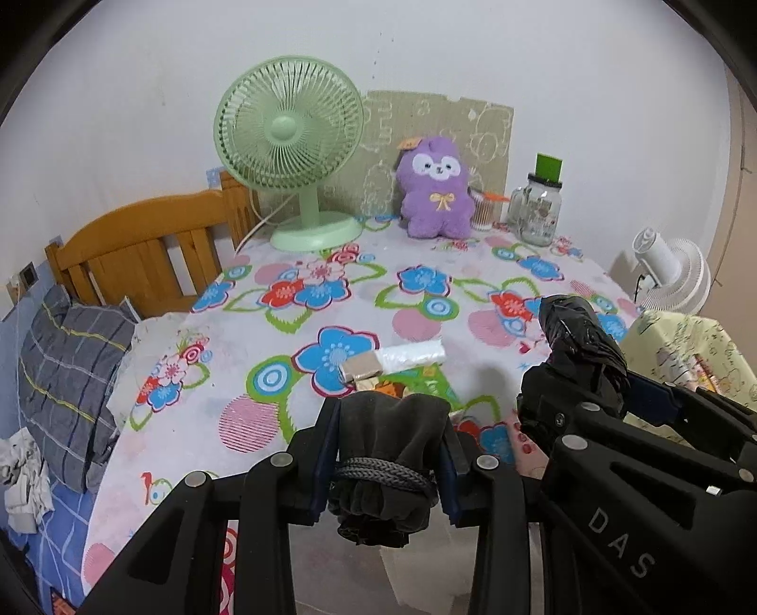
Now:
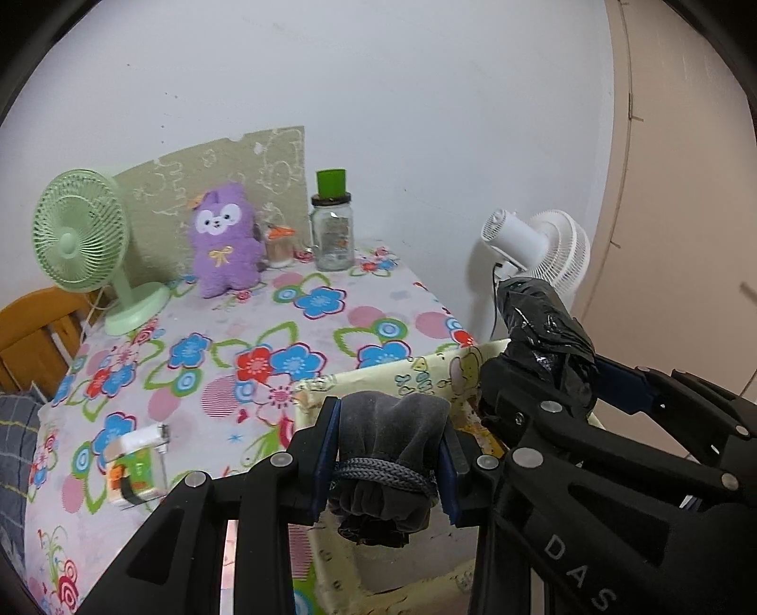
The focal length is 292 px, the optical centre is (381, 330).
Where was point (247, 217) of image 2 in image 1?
[464, 174]
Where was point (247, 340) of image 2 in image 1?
[491, 283]
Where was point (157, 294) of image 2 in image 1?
[347, 222]
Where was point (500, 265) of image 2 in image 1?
[643, 277]
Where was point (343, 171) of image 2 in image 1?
[560, 162]
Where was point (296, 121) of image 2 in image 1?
[507, 103]
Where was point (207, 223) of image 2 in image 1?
[427, 166]
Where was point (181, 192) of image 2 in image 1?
[387, 131]
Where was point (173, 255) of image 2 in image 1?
[362, 191]
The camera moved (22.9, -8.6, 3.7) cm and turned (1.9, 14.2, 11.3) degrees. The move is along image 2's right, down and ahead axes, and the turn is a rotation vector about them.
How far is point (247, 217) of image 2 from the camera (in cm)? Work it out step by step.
Match in image 1: (464, 174)
Lens distortion: too large to triangulate
Depth ≈ 47.7 cm
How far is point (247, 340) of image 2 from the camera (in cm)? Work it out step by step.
Match in image 1: (491, 283)
Lens distortion: too large to triangulate
Depth ≈ 37.9 cm
